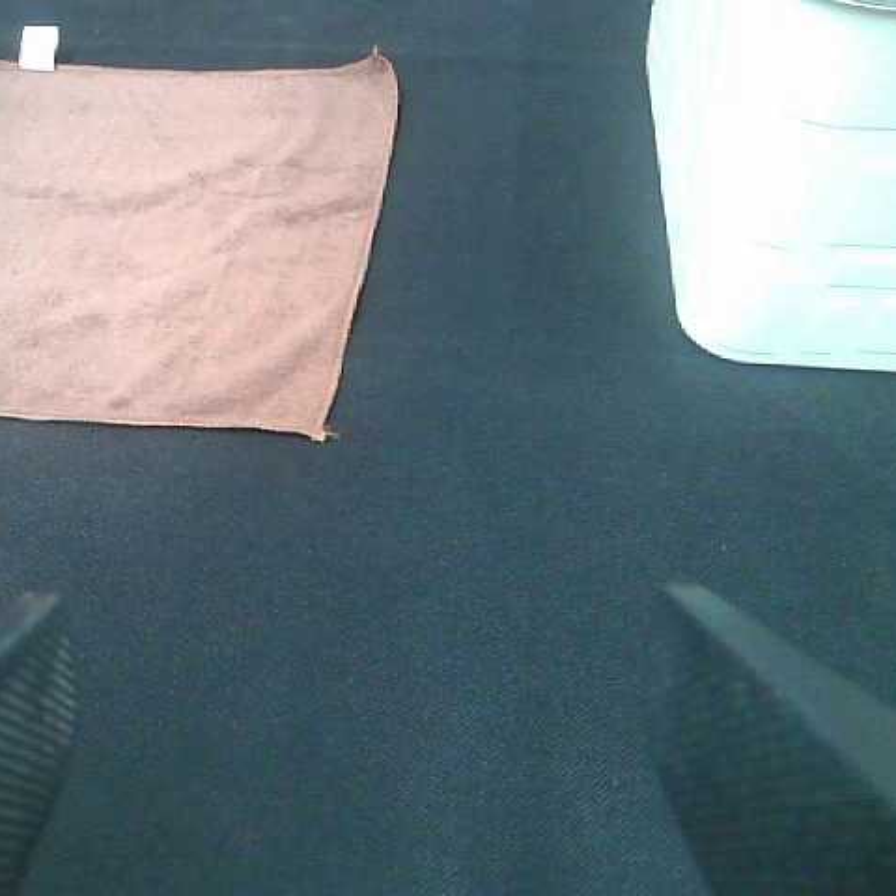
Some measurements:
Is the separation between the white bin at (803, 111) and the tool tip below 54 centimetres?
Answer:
yes
